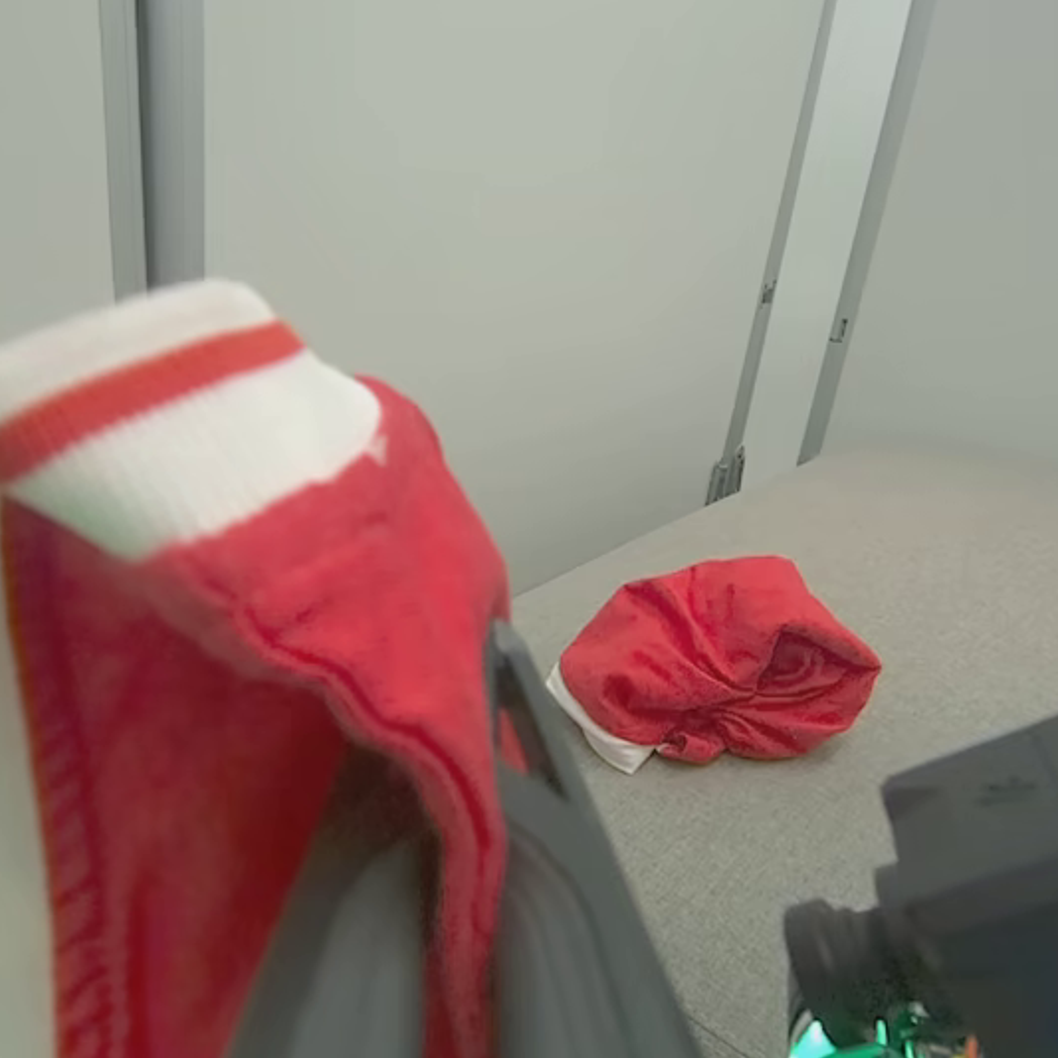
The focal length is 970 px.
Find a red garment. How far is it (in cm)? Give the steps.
Position in the image: (714, 666)
Endpoints: (636, 580), (795, 755)
Span in the image = √((795 - 636)² + (755 - 580)²) = 236 px
True span ≈ 12.9 cm
Distance = focal length · true span / span in the image = 970 · 12.9 / 236 = 53.0 cm
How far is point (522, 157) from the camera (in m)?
0.933
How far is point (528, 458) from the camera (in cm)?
112.3
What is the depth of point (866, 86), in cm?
128.5
